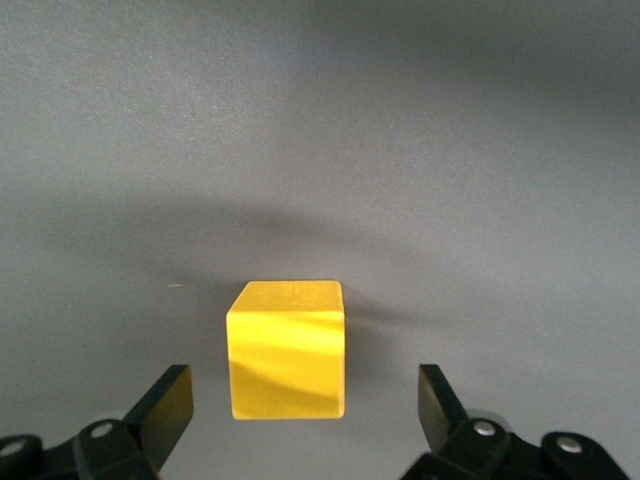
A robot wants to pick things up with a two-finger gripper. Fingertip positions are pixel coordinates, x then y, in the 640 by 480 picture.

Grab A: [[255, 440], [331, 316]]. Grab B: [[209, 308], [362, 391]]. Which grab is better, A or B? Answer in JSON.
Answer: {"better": "B", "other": "finger_hits_object"}

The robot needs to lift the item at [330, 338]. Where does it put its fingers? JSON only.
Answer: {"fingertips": [[220, 338], [362, 337]]}

